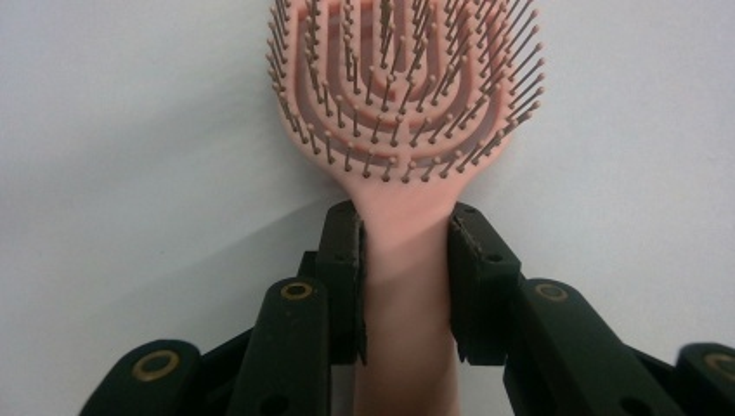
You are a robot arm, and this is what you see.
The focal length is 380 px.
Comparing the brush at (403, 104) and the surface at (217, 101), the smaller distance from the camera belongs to the brush at (403, 104).
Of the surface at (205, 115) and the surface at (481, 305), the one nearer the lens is the surface at (481, 305).
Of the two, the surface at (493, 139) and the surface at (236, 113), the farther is the surface at (236, 113).
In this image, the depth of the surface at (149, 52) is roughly 0.123 m.
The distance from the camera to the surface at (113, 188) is 0.117 m.
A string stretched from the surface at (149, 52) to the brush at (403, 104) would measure 0.092 m.
